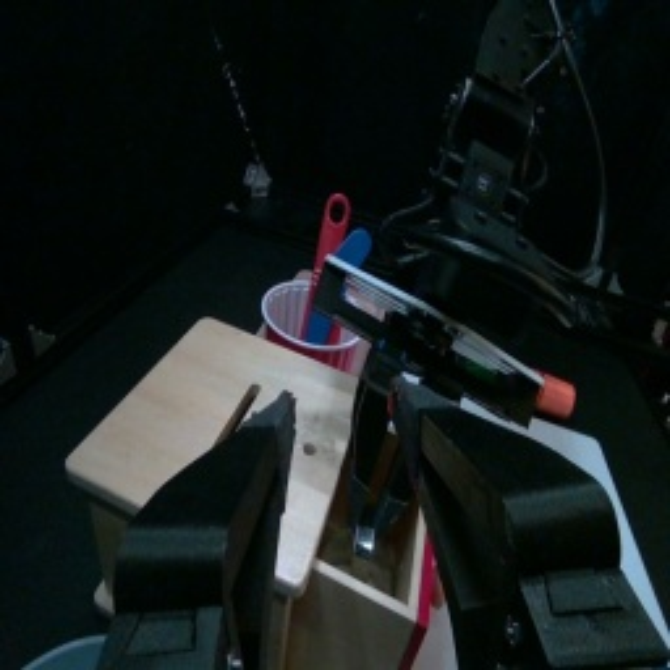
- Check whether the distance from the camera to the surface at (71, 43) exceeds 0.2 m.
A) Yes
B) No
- A
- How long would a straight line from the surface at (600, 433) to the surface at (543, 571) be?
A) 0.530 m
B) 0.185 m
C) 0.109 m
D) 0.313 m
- A
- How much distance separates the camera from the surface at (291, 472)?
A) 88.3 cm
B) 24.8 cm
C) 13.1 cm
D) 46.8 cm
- B
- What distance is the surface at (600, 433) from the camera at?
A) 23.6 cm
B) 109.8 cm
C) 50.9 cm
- C
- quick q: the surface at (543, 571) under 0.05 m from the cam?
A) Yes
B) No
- B
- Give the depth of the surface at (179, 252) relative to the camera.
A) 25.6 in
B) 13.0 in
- A
